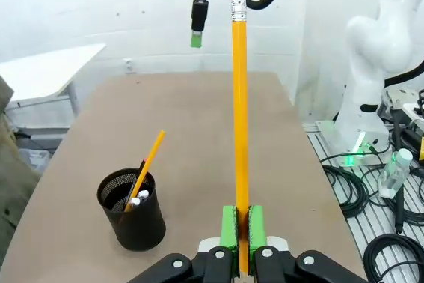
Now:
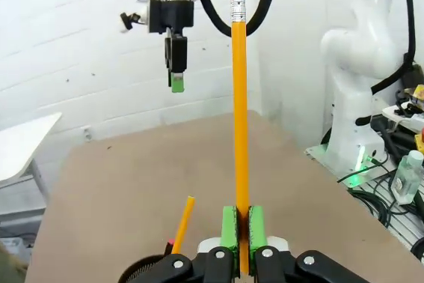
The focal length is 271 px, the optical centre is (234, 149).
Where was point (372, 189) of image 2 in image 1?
[362, 174]
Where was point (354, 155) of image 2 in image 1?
[354, 137]
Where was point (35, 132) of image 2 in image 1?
[77, 58]
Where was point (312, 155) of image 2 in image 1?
[318, 128]
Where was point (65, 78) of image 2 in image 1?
[115, 12]
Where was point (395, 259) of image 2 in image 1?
[333, 236]
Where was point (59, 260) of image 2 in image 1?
[71, 166]
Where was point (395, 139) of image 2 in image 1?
[405, 135]
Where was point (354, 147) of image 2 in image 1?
[355, 131]
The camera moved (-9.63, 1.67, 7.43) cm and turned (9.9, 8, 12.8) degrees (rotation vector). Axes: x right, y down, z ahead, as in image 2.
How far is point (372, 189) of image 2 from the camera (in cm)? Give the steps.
Match in image 1: (362, 174)
Lens distortion: too large to triangulate
Estimated depth ≈ 68.0 cm
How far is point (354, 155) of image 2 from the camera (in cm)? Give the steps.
Match in image 1: (354, 137)
Lens distortion: too large to triangulate
Estimated depth ≈ 71.8 cm
